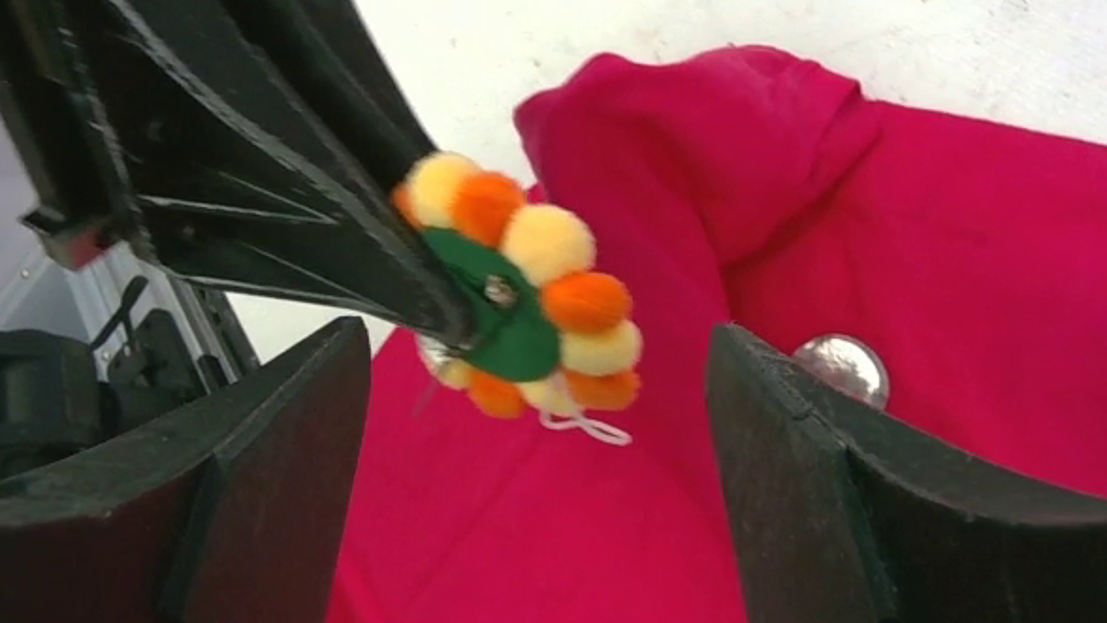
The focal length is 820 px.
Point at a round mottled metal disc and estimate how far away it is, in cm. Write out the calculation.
Pixel: (836, 358)
Opposite edges: (807, 342), (889, 389)
Size in pixels = sqrt((889 - 807)**2 + (389 - 342)**2) = 95 px
True size ~ 3.8 cm
Depth = focal length * true size / size in pixels = 820 * 3.8 / 95 = 32.8 cm
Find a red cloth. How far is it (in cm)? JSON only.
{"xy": [1098, 303], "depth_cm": 31.3}
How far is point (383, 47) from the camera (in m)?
0.566
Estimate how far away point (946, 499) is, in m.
0.066
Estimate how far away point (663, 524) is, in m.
0.378
